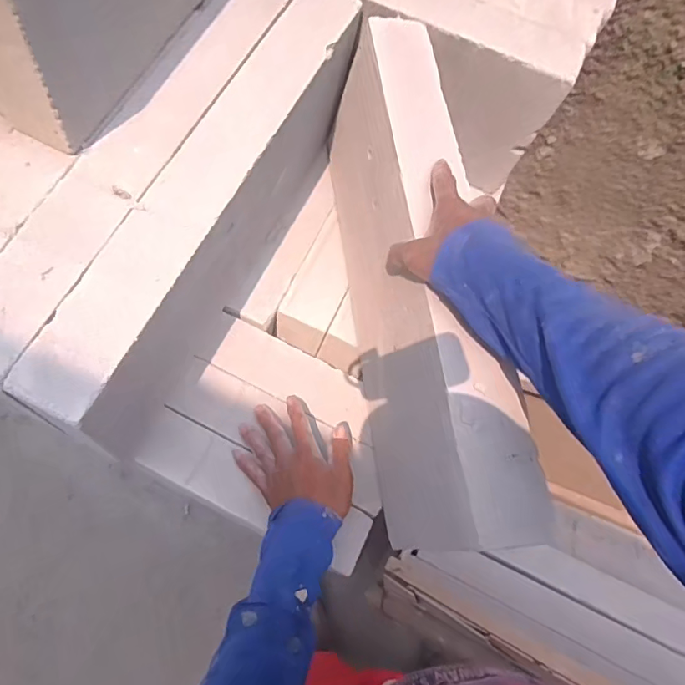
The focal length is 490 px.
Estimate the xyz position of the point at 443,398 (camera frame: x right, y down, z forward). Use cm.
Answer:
(8.5, 5.2, 44.6)

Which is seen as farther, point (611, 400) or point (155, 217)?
point (155, 217)

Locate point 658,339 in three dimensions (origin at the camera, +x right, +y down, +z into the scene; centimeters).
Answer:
(19.1, 0.1, 33.0)

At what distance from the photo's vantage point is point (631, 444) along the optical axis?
0.32 m

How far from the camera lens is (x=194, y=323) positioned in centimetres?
60.2

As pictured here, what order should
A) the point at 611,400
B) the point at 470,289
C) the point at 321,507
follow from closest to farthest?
1. the point at 611,400
2. the point at 470,289
3. the point at 321,507

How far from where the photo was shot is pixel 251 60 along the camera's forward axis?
0.55 meters

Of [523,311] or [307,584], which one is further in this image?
[307,584]

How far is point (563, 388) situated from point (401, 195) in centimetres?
27.0

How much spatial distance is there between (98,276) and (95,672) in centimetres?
118.2

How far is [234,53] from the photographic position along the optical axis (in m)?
0.55

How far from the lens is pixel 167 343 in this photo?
58.8 centimetres

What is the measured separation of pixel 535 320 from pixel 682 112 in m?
0.69

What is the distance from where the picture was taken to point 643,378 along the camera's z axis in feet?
1.06

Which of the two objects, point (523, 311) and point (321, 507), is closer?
point (523, 311)

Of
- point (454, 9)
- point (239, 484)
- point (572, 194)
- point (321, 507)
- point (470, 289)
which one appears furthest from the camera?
point (572, 194)

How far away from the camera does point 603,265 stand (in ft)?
3.92

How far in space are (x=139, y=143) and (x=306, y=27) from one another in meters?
0.24

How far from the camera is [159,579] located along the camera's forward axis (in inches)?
47.30

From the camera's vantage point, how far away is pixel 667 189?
0.98 meters

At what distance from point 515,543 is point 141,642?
116.1 cm

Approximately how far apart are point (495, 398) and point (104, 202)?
1.319 ft

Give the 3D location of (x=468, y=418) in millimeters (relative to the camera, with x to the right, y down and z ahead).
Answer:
(105, 69, 437)
